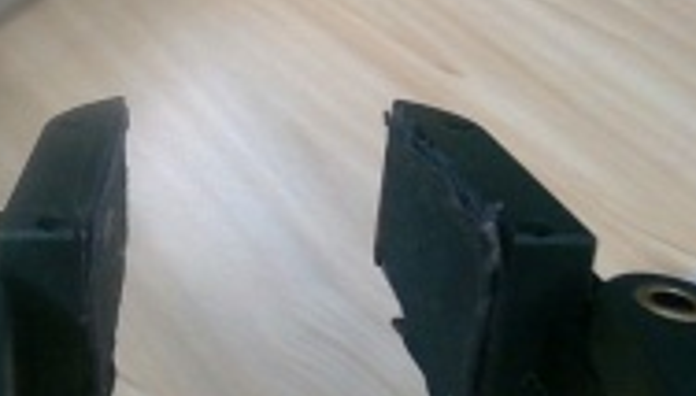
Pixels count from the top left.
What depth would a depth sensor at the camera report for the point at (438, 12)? 30.6 centimeters
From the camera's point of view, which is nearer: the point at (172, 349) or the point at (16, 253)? the point at (16, 253)
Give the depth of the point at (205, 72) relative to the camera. 27.9 centimeters
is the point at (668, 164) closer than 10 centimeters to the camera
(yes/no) no
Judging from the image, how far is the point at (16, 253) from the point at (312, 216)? 19.2 centimeters
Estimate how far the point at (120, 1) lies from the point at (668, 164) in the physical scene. 19.6 centimeters
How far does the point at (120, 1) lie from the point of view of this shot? 28.8 centimeters
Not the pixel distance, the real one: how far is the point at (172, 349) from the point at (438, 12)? 15.9 centimeters
